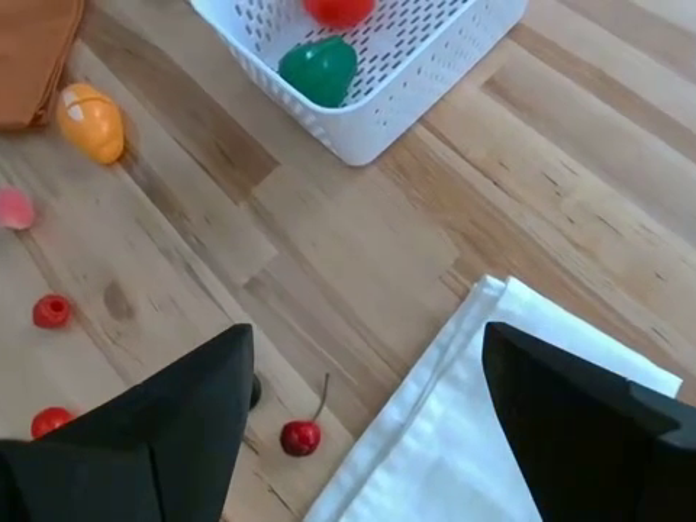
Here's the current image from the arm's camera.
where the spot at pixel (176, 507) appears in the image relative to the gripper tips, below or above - below
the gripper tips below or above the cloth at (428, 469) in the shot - above
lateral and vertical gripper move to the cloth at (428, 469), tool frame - 43 mm right, 140 mm down
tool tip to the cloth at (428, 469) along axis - 105 mm
